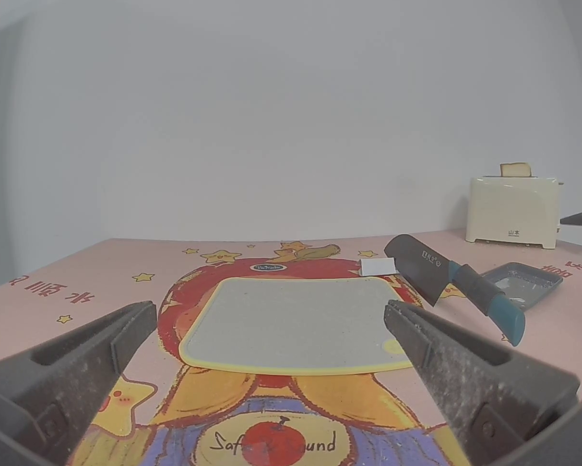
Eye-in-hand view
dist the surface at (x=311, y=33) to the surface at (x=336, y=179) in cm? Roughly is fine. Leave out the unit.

40

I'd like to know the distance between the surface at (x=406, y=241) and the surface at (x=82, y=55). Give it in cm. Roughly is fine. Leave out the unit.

94

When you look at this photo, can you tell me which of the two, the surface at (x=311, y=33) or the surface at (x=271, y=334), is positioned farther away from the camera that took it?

surface at (x=311, y=33)

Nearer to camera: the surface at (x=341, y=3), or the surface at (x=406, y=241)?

surface at (x=406, y=241)

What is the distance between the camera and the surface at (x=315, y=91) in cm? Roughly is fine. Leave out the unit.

57

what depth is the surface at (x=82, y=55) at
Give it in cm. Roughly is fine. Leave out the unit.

46

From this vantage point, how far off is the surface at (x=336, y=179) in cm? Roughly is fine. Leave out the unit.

63

